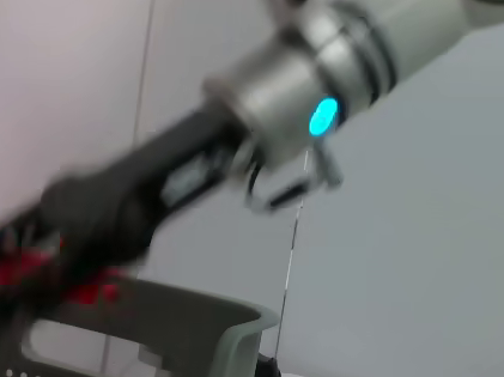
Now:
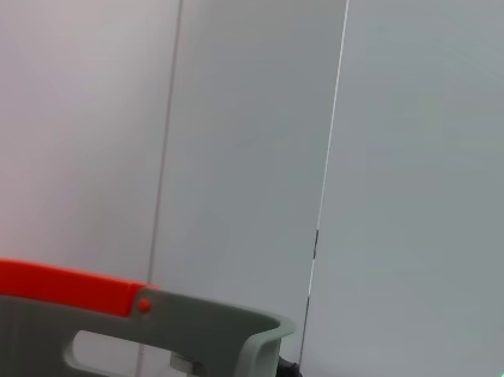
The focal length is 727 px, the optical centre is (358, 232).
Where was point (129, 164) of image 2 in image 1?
[99, 142]
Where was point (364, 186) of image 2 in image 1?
[347, 175]
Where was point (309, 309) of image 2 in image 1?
[287, 302]
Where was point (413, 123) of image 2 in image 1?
[400, 111]
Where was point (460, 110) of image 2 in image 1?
[448, 99]
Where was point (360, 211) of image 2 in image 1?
[343, 201]
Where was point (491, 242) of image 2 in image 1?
[477, 236]
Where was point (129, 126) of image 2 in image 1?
[100, 100]
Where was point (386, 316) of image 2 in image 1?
[366, 311]
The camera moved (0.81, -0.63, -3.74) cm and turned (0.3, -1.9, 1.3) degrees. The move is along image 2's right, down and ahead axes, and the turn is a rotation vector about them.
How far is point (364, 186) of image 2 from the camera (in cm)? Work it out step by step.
Match in image 1: (347, 175)
Lens distortion: small
Without the rotation = (347, 175) rotated by (-0.3, 1.9, -1.3) degrees = (370, 179)
Shift in y = 179 - 186 = -7 px, too small to triangulate
Depth by eye ~ 102.9 cm
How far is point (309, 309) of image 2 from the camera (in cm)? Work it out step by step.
Match in image 1: (287, 302)
Lens distortion: small
Without the rotation = (287, 302) rotated by (-0.3, 1.9, -1.3) degrees = (313, 307)
Shift in x = 313 - 309 = 4 px, too small to triangulate
Depth by eye ~ 105.6 cm
